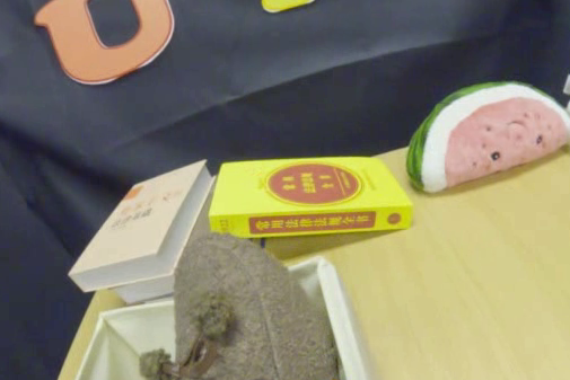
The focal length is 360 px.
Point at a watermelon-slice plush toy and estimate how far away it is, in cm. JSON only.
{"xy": [496, 126], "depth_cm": 46.5}
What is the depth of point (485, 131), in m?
0.468
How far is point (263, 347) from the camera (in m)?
0.146
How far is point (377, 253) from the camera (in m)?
0.467
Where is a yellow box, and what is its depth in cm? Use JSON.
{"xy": [325, 194], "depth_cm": 47.3}
